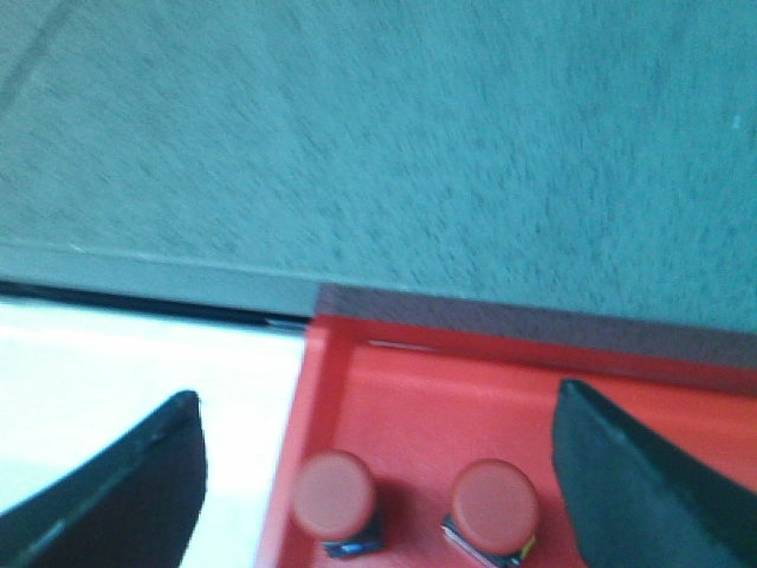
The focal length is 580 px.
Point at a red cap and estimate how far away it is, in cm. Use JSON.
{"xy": [495, 505], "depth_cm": 25.0}
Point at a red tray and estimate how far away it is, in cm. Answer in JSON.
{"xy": [421, 401], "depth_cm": 35.1}
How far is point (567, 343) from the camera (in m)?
0.305
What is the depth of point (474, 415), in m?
0.344
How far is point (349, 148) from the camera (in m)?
0.334
